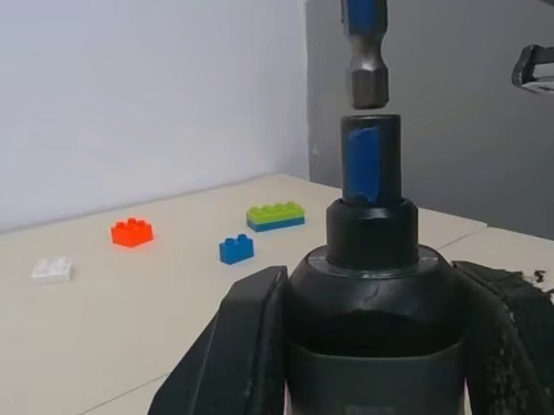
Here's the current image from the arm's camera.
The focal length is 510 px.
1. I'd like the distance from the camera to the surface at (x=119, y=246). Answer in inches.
22.1
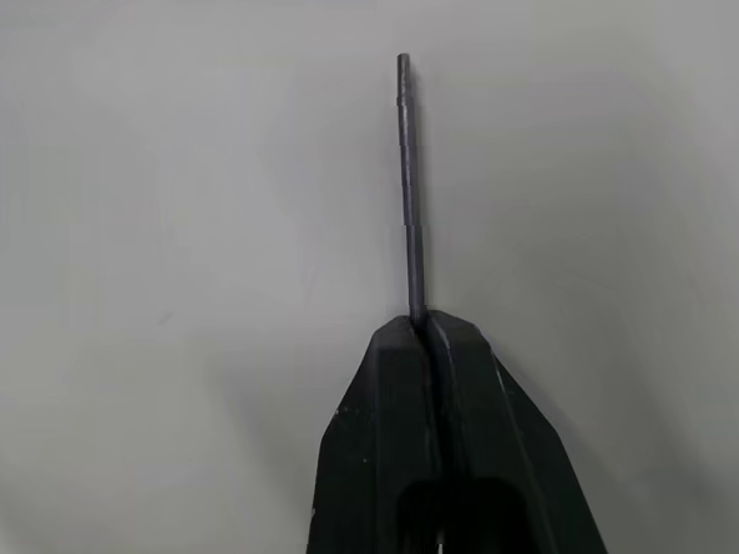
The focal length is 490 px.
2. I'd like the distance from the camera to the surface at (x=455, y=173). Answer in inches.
4.1
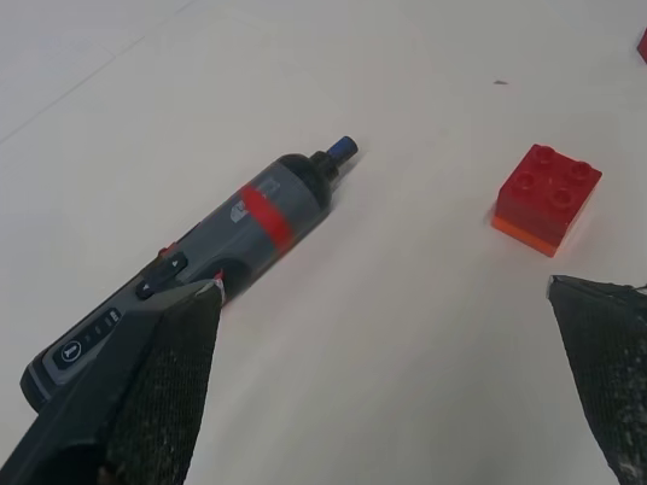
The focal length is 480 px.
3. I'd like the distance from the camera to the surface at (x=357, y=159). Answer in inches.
9.6
